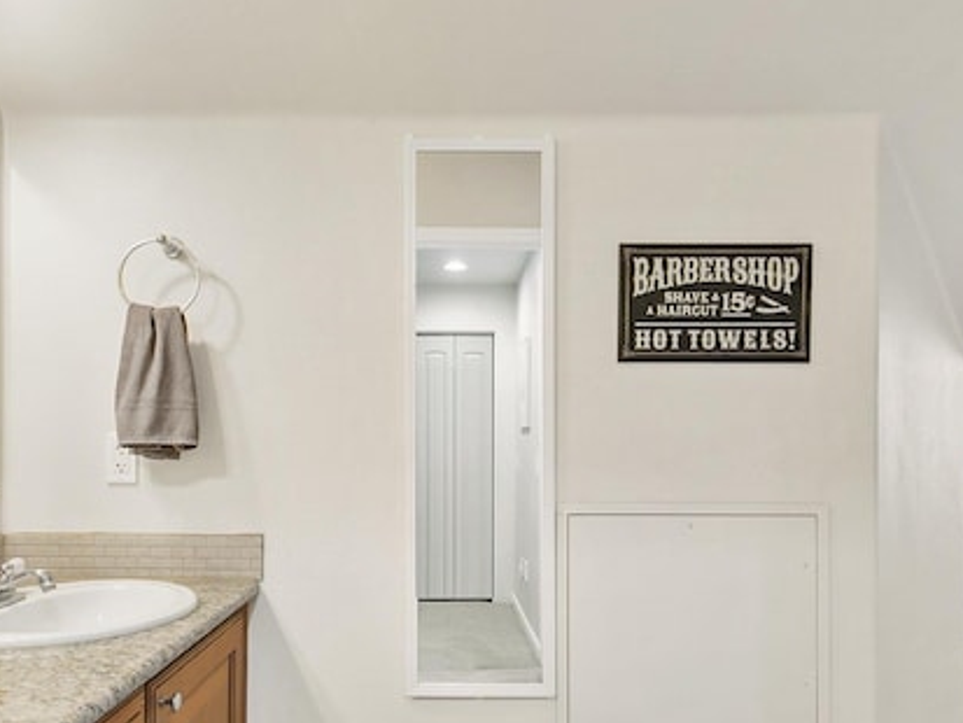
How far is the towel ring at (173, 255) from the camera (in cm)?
185.0
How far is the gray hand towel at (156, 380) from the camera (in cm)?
174.5
